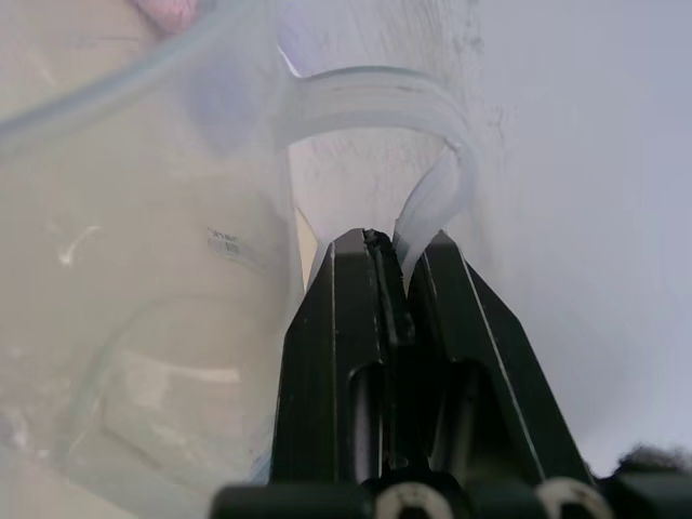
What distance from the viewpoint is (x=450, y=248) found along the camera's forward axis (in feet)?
0.234

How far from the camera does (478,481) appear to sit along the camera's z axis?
68mm

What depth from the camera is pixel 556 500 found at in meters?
0.062

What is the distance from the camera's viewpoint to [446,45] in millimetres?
567

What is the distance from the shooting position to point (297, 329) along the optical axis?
7.0cm

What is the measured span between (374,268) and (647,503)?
0.049 m

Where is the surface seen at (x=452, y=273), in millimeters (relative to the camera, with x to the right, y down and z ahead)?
(19, 3, 74)

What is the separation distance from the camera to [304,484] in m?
0.065

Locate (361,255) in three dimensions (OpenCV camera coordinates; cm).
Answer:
(0.2, 0.0, 6.4)

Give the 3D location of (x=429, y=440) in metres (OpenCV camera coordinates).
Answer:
(0.014, 0.032, 0.073)

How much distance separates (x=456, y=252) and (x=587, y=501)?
0.042m

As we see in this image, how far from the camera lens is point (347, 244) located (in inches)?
2.69

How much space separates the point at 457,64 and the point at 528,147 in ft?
0.499

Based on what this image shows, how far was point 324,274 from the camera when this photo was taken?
7.3 cm

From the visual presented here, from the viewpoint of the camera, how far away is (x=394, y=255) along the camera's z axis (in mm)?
69
